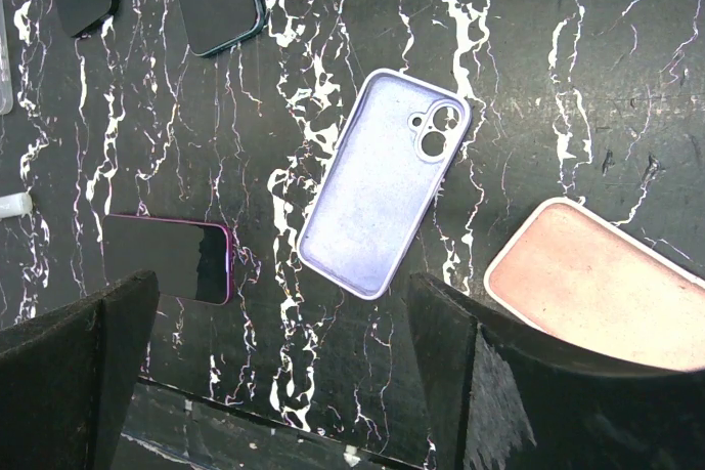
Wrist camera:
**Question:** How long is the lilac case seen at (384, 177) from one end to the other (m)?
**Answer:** 0.154 m.

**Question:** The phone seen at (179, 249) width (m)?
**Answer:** 0.071 m.

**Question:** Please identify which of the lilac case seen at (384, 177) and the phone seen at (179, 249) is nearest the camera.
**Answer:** The lilac case.

